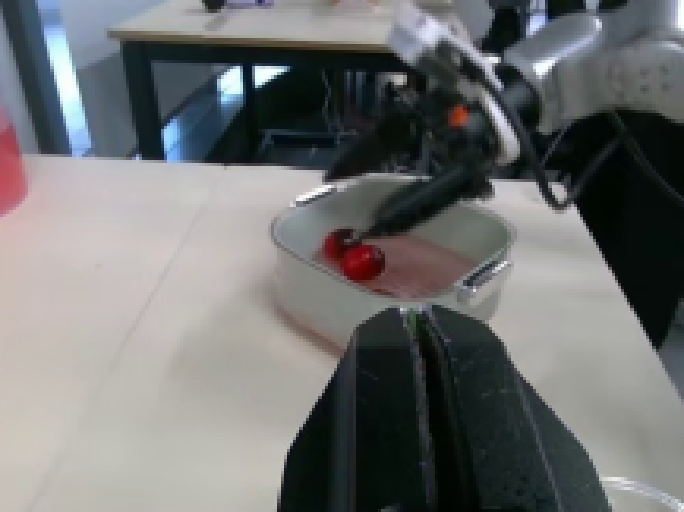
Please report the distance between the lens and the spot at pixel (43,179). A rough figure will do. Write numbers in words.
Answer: sixty-seven centimetres
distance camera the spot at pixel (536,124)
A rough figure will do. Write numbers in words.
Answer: thirty-nine centimetres
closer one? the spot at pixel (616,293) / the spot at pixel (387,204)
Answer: the spot at pixel (387,204)
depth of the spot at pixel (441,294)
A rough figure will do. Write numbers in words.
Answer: thirty-five centimetres
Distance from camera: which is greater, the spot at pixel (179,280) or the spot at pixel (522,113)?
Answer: the spot at pixel (179,280)
